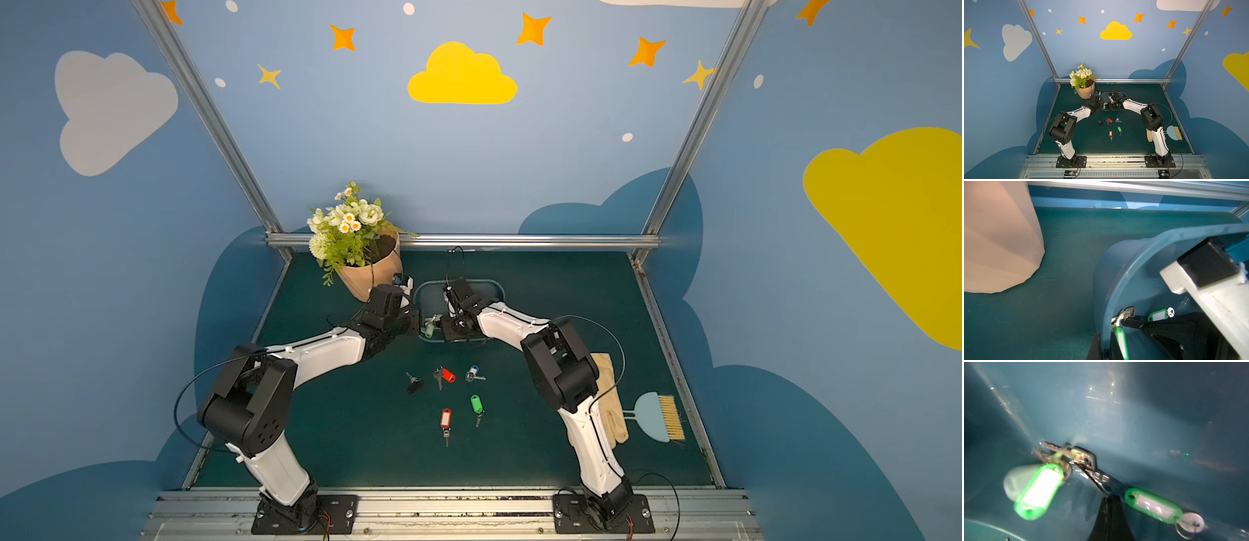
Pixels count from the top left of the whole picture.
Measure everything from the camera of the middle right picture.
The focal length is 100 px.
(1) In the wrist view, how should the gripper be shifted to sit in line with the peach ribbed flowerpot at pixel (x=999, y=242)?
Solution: It needs 11.2 cm to the left and 6.8 cm up.
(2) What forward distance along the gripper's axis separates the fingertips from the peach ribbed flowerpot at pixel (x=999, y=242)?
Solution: The peach ribbed flowerpot at pixel (x=999, y=242) is 4.6 cm ahead.
